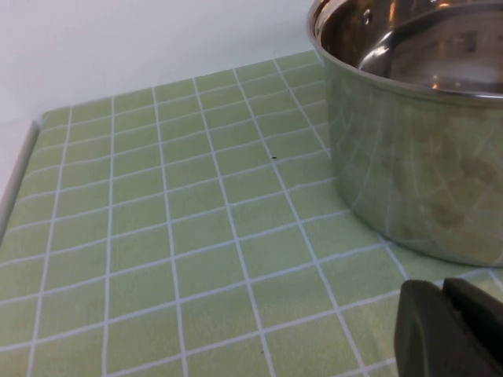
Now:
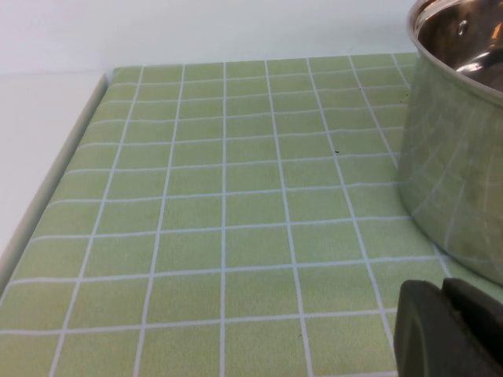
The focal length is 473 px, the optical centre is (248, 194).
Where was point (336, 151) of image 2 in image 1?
[273, 157]
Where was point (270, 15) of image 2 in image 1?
[187, 33]
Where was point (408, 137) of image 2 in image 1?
[332, 134]
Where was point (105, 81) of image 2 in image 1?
[35, 128]
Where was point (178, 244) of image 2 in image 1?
[129, 284]
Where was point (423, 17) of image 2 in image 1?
[321, 20]
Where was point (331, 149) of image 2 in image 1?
[268, 156]
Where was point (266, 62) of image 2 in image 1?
[194, 79]
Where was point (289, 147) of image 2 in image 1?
[227, 161]
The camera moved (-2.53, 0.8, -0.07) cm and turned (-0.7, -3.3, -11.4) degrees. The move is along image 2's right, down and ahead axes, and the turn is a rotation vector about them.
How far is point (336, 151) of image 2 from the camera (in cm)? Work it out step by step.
Match in image 1: (273, 157)
Lens distortion: small
Corrected for the turn = (273, 157) rotated by (0.7, 3.3, 11.4) degrees = (308, 159)
Disparity in x = 308 - 336 = -28 px
Pixels from centre = 308 - 248 = 60 px
Depth = (focal length · move right - pixels from centre · move ahead) / disparity = (473 · (-2.53) - 60 · (-0.07)) / (-28) = (-1196.69 - (-4.2)) / (-28) = -1192.49 / (-28) = 42.6 cm
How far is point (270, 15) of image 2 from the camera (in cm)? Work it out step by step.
Match in image 1: (187, 33)
Lens distortion: small
Corrected for the turn = (187, 33) rotated by (0.7, 3.3, 11.4) degrees = (248, 21)
Disparity in x = 248 - 270 = -22 px
Pixels from centre = 248 - 248 = 0 px
Depth = (focal length · move right - pixels from centre · move ahead) / disparity = (473 · (-2.53) - 0 · (-0.07)) / (-22) = (-1196.69 - 0) / (-22) = -1196.69 / (-22) = 54.4 cm
